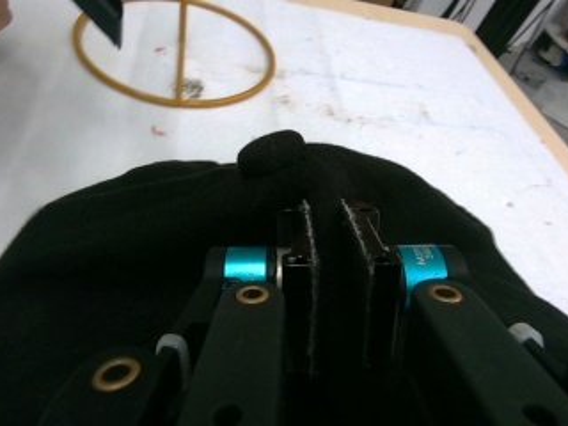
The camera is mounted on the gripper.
**How far does point 544,80 lie from the point of view of this shot?
a) 457.8 cm
b) 209.9 cm**
b

**Based on this photo, what's the distance between point 2,114 and point 544,80?
a) 2600.3 cm
b) 1198.2 cm
c) 552.1 cm
d) 254.4 cm**
d

**Distance from point 458,54 to point 167,260?
a) 11.3 cm
b) 22.8 cm
c) 45.8 cm**
c

